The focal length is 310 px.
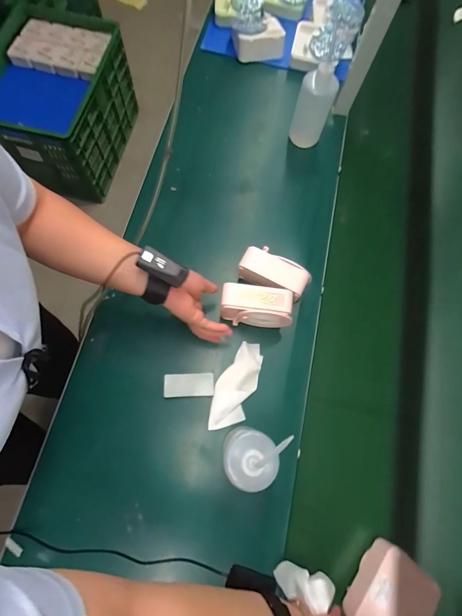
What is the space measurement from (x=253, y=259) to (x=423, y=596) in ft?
1.927

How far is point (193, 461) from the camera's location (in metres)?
0.669

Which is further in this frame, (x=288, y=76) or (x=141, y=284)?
(x=288, y=76)

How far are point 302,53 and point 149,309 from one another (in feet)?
2.447

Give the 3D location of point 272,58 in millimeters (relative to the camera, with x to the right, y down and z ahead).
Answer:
(107, -641, 795)

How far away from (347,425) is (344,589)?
0.265 m

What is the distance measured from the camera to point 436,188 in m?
0.647

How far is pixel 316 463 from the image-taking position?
65.0 centimetres

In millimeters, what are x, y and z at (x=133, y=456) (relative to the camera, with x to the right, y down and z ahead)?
(-209, 319, 665)

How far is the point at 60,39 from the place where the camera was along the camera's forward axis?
4.191ft

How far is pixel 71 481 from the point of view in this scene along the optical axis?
2.013 ft

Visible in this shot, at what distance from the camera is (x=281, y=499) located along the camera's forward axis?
2.064ft

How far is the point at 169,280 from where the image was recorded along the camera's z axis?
0.436 metres

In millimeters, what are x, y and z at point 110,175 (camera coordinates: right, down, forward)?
(-584, -642, 1492)

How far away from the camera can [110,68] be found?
129.3 centimetres

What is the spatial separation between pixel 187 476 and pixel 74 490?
220mm

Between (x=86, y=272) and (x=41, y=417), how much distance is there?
0.689m

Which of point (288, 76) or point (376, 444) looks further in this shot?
point (288, 76)

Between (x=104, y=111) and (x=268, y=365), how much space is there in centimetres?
126.7

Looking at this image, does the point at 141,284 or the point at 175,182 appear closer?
the point at 141,284

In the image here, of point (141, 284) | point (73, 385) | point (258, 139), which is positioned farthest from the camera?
point (258, 139)

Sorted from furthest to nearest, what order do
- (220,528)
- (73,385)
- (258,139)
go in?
(258,139), (73,385), (220,528)

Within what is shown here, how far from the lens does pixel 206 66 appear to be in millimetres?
845
